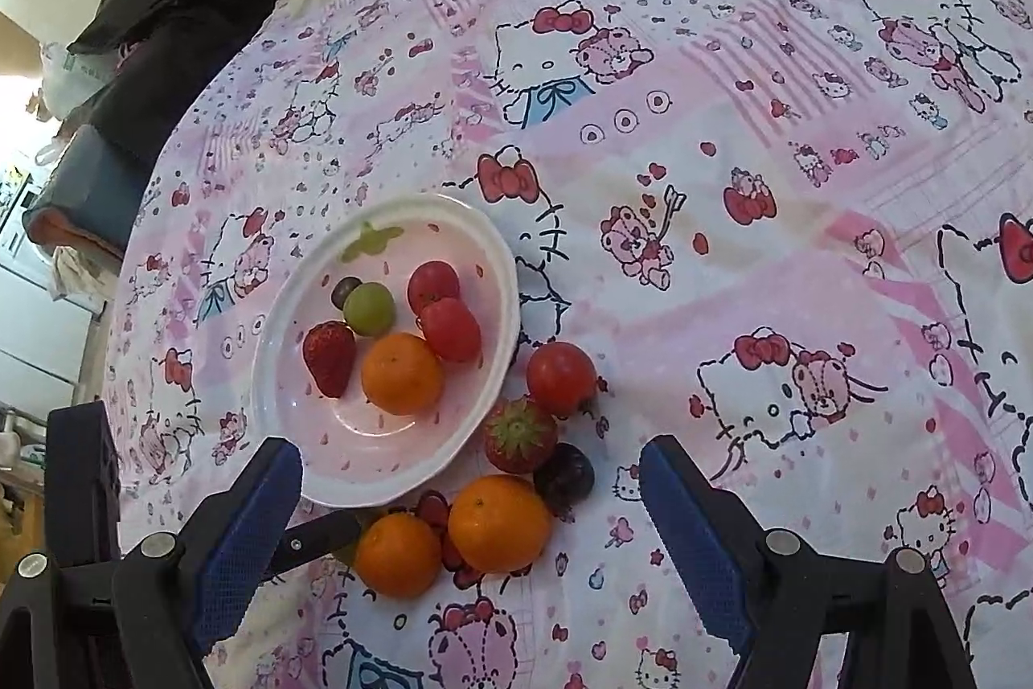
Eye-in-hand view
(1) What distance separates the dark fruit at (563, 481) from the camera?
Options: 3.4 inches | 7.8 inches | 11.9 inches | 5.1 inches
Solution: 7.8 inches
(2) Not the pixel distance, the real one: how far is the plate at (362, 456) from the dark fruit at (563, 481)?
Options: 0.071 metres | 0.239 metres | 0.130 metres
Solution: 0.130 metres
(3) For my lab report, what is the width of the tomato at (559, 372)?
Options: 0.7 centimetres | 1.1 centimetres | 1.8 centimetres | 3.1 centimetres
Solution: 3.1 centimetres
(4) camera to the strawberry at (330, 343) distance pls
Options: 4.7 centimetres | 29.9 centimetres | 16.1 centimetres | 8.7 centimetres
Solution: 29.9 centimetres
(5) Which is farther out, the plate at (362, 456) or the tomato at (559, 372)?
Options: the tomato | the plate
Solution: the plate
